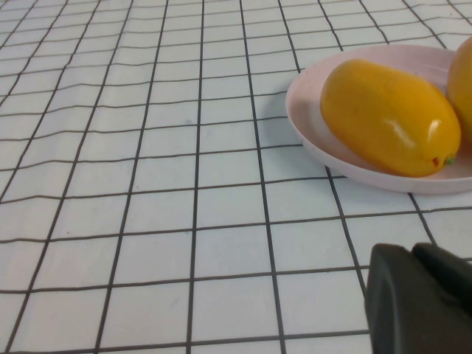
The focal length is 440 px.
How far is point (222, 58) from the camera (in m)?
0.470
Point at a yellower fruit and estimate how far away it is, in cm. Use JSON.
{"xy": [391, 116], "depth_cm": 28.4}
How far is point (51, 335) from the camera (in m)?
0.248
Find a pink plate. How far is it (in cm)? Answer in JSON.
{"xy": [426, 62], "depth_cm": 40.0}
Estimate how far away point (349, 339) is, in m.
0.228
